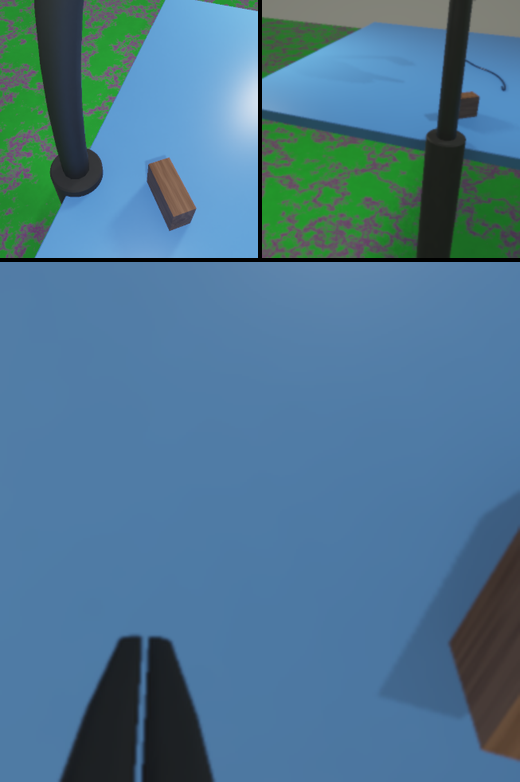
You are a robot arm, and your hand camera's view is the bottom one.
| pixel [480, 388]/pixel [326, 583] farther from lens | pixel [326, 583] |
| real distance pixel [458, 312] to pixel [32, 720] | 269 mm |
| which farther pixel [32, 720] or pixel [458, 312] | pixel [32, 720] |
| est. distance pixel [480, 388] to pixel [227, 574] | 126 mm |
| pixel [511, 462] depth estimate | 327 mm |
